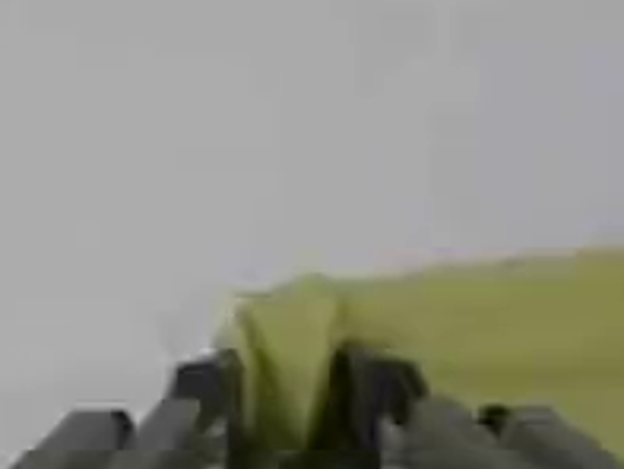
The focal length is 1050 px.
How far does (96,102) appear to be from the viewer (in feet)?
1.03

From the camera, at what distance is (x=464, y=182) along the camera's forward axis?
11.40 inches

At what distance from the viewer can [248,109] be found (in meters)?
0.31

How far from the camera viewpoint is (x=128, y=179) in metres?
0.29

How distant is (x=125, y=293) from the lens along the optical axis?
0.25m

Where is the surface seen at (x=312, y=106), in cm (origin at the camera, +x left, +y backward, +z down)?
(0.1, -31.7, -3.9)

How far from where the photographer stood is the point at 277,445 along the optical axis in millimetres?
203

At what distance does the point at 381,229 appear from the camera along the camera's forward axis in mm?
273

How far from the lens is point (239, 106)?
31.5cm

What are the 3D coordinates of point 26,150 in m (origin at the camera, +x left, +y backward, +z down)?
(0.082, -0.295, -0.024)

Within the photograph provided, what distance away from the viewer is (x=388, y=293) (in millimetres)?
241

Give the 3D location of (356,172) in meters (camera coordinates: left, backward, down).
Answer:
(-0.012, -0.292, -0.018)
